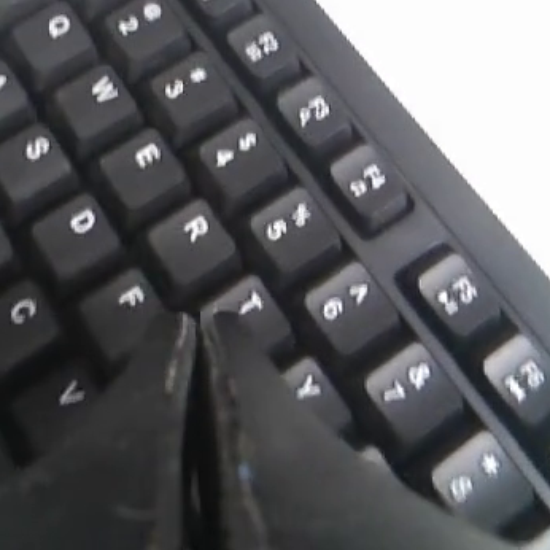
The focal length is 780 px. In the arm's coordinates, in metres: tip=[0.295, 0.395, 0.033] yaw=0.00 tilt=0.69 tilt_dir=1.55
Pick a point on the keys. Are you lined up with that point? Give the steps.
Keys: at (85, 224)
Where the gripper would land if lowered straight down: (189, 419)
Offset right in the image: about -0.021 m
Offset up in the image: about 0.037 m
Image right, in the arm's axes = (cos(yaw), sin(yaw)) = (cos(0.00), sin(0.00)) = (1.000, 0.000)
Image up, in the arm's axes = (-sin(yaw), cos(yaw)) = (0.000, 1.000)
Move = offset right * image right + offset up * image up = -0.021 * (1.000, 0.000) + 0.037 * (0.000, 1.000) = (-0.021, 0.037) m
Goal = tip + move = (0.295, 0.395) + (-0.021, 0.037) = (0.274, 0.432) m
Length of the move = sqrt((-0.021)^2 + 0.037^2) = 0.043 m
Lined up (within 0.02 m)? 0.043 >= 0.02, so no
